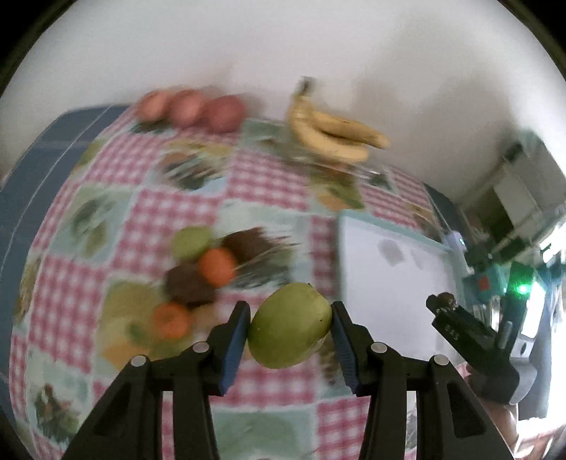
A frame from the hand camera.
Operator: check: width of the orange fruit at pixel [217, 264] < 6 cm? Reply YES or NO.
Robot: YES.
